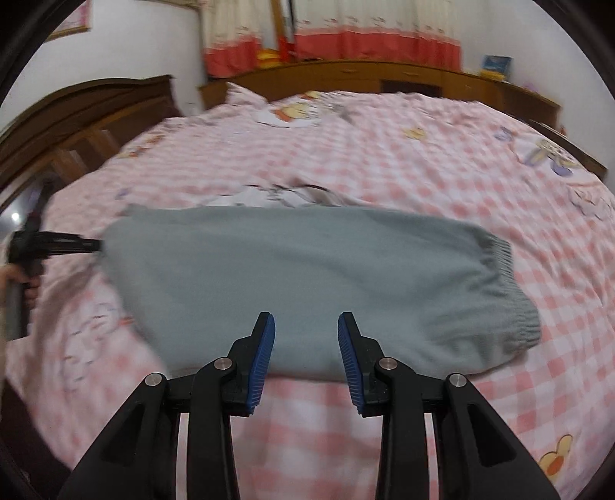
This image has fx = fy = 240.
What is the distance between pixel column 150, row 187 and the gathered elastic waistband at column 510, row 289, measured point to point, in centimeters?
approximately 61.7 cm
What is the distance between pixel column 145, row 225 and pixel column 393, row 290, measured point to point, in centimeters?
approximately 36.9 cm
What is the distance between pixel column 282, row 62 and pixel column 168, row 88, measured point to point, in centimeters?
approximately 109.6 cm
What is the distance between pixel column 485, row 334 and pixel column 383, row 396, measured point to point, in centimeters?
approximately 12.7 cm
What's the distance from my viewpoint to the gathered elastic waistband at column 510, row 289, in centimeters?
approximately 15.4 cm
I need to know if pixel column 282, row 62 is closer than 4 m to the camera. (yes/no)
yes
